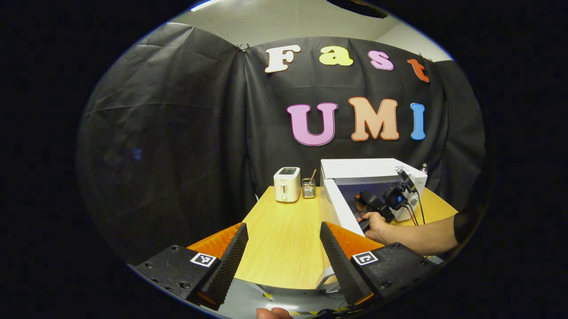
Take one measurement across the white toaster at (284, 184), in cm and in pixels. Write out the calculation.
Physical size ≈ 13.0 cm
Endpoints: (274, 184), (300, 184)
Size in pixels = 300 - 274 = 26 px
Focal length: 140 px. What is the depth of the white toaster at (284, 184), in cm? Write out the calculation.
Depth = focal length · physical size / size in pixels = 140 · 13.0 / 26 = 70.0 cm
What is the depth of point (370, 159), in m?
0.583
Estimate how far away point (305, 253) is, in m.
0.353
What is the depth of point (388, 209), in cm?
30.5
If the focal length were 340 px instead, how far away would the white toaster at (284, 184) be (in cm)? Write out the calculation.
Depth = focal length · physical size / size in pixels = 340 · 13.0 / 26 = 170.0 cm
